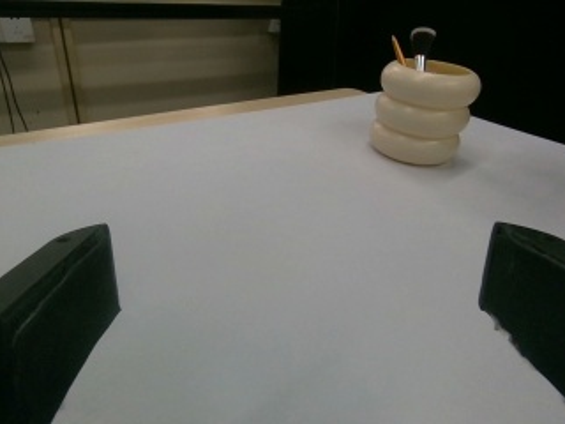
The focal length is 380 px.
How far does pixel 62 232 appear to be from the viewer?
0.891ft

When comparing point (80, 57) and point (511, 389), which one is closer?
point (511, 389)

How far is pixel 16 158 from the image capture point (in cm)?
35.8

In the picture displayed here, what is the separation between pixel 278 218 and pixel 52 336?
25.7 centimetres

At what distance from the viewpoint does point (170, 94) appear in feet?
5.268

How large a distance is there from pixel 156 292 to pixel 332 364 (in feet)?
0.371

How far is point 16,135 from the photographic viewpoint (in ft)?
1.477

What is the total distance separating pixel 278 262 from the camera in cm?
27.0

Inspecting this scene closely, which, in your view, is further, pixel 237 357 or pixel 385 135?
pixel 385 135

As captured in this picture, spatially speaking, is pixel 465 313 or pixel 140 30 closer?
pixel 465 313

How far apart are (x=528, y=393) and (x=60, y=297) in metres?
0.230

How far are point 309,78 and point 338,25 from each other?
218 millimetres

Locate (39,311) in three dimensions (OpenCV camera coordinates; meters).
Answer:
(-0.041, 0.017, 0.061)

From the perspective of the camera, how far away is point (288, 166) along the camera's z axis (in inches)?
15.88

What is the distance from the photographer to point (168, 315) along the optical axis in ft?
0.719

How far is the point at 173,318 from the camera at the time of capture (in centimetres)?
21.7

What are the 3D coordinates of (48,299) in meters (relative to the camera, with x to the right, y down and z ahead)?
(-0.040, 0.015, 0.063)
